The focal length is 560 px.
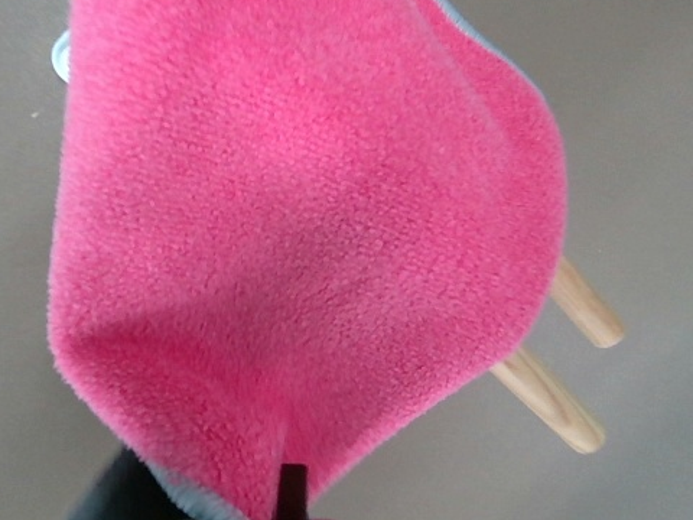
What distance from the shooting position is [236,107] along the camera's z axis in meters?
0.140

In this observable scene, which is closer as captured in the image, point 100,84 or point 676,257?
point 100,84

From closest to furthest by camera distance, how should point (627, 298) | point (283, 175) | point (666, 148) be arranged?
1. point (283, 175)
2. point (666, 148)
3. point (627, 298)

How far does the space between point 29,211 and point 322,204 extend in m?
0.166

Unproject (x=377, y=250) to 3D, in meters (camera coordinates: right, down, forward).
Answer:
(0.008, -0.002, 0.155)

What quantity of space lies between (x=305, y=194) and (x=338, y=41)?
41 mm

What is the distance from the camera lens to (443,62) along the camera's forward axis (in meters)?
0.164

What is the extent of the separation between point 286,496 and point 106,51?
0.116 meters

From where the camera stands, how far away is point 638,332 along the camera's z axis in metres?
0.380

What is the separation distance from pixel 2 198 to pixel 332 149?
17.4 cm

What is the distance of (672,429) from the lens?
1.373 ft

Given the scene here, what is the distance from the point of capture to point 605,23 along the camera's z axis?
0.308m

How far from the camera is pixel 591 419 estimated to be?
0.210 metres

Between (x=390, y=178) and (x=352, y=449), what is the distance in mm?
78

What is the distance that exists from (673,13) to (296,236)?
284 mm

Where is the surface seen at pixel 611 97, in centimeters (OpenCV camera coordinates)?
(14.5, -8.9, 32.2)

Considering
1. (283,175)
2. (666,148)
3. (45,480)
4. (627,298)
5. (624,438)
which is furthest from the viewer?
(624,438)

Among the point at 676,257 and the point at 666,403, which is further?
the point at 666,403

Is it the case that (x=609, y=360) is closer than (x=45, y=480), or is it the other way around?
(x=45, y=480)

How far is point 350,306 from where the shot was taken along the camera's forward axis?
0.157 m

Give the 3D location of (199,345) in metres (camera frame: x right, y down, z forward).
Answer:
(-0.038, 0.022, 0.141)

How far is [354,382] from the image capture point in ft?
0.525

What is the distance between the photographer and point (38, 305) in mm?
254
